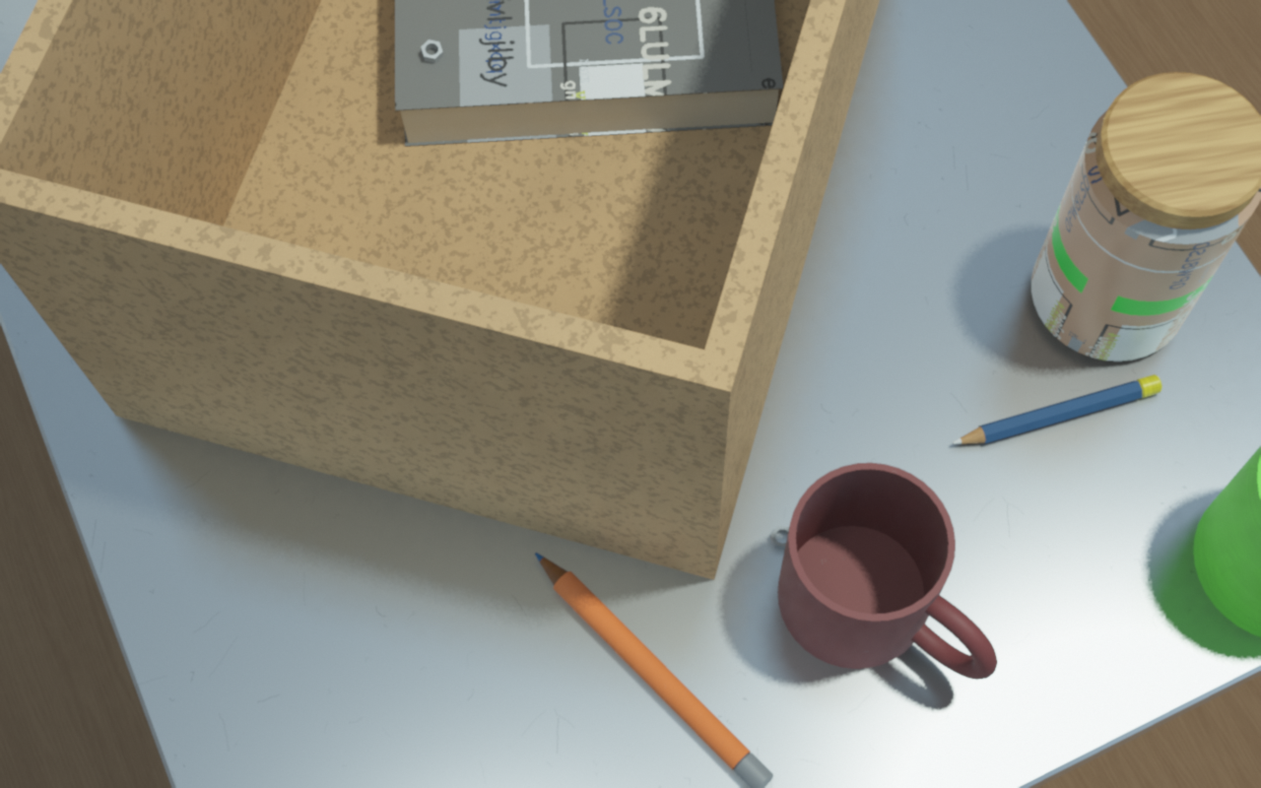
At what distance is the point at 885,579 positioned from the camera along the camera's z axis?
0.798m

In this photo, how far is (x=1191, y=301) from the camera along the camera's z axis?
796mm

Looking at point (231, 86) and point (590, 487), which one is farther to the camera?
point (231, 86)

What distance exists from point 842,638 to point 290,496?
27.0cm

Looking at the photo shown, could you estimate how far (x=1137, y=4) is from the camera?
170.2 cm

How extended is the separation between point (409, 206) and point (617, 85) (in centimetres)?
12.2

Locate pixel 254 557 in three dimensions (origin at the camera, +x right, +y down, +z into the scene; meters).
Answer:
(-0.176, 0.076, 0.813)

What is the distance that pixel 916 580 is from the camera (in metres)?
0.798

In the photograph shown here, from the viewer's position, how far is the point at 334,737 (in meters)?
0.779

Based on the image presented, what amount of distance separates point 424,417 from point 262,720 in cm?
17.2

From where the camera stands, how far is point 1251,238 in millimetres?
1598

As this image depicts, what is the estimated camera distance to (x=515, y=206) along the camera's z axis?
2.889 feet

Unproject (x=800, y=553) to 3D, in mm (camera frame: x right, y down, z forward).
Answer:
(79, 74, 804)

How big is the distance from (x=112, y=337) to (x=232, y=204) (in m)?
0.164

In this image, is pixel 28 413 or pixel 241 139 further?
pixel 28 413

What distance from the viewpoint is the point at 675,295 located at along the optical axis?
0.859 meters

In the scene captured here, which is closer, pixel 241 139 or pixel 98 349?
pixel 98 349
